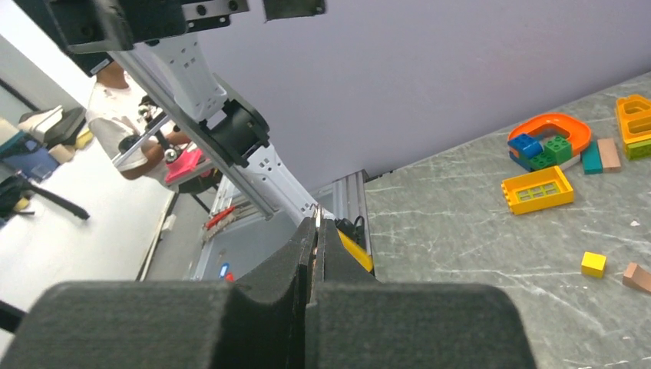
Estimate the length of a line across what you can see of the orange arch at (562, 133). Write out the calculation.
Actual span ~ 12.8 cm
Edges: (523, 123), (589, 140)
Span in pixels = sqrt((589 - 523)**2 + (140 - 123)**2) = 68 px
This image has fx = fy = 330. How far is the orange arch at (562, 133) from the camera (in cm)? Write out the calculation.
Distance = focal length * actual span / span in pixels = 330 * 12.8 / 68 = 62.1 cm
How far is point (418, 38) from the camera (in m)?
0.686
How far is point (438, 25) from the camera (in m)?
0.670
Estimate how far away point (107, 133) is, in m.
1.364
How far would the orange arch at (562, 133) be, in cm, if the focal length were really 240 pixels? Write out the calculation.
Distance = focal length * actual span / span in pixels = 240 * 12.8 / 68 = 45.2 cm
